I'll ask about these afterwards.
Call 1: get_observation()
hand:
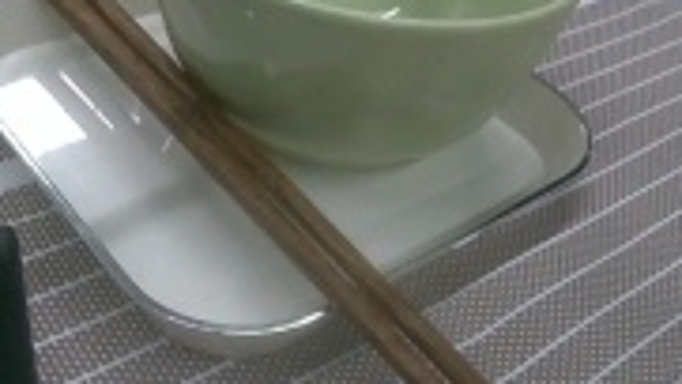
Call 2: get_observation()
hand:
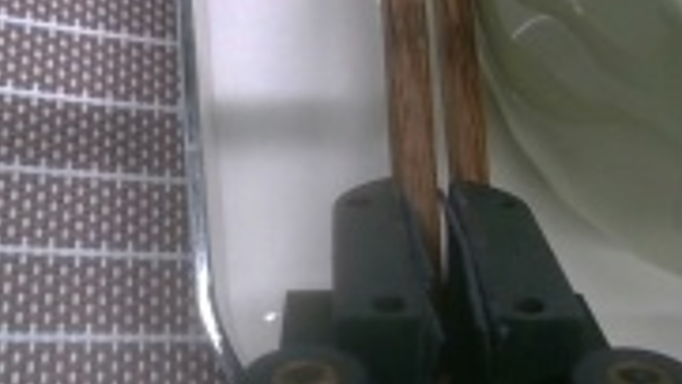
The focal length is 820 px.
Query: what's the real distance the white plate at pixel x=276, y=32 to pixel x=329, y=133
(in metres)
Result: The straight-line distance between the white plate at pixel x=276, y=32 and pixel x=329, y=133 is 0.021 m.
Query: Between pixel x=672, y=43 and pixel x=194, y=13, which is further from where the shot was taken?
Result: Comparing pixel x=194, y=13 with pixel x=672, y=43, the object at greater depth is pixel x=194, y=13.
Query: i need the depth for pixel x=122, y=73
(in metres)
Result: The camera is separated from pixel x=122, y=73 by 0.134 m.
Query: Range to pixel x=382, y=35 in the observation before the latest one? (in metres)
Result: Pixel x=382, y=35 in the observation before the latest one is at a depth of 0.174 m.
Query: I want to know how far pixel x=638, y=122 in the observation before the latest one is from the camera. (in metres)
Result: The camera sees pixel x=638, y=122 in the observation before the latest one at a depth of 0.285 m.
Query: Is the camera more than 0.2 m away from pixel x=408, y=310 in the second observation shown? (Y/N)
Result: N.
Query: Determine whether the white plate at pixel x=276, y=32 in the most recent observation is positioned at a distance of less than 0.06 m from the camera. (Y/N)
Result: N.
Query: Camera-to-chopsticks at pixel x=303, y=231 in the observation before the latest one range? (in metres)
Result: The chopsticks at pixel x=303, y=231 in the observation before the latest one sits 0.188 m from the camera.
